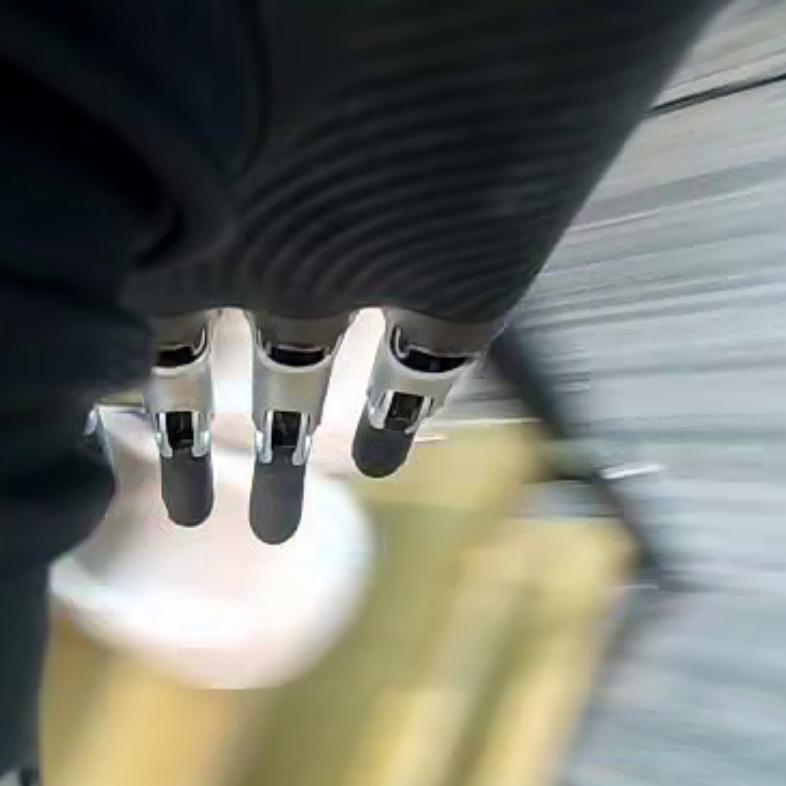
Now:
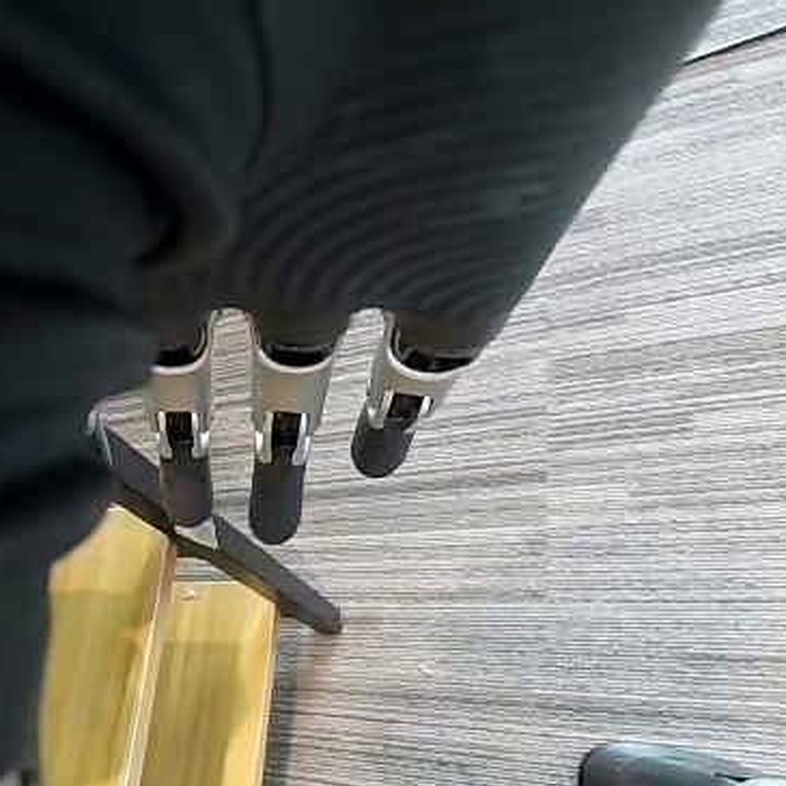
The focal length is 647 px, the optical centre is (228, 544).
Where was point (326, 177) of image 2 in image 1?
on the gripper
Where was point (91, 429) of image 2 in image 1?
on the gripper
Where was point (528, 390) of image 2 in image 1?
out of view
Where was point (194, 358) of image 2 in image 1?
on the gripper
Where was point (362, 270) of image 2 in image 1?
on the gripper
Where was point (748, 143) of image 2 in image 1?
out of view
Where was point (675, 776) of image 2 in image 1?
out of view
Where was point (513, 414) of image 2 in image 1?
out of view
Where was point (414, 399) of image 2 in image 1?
on the gripper
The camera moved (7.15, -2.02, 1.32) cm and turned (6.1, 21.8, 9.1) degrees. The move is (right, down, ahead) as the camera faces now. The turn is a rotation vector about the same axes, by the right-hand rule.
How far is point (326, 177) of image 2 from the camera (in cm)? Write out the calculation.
In image 1: it moves with the camera, so can't triangulate
Depth by eye ≈ 5.7 cm
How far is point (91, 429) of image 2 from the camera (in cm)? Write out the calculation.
In image 1: it moves with the camera, so can't triangulate
Depth by eye ≈ 5.7 cm
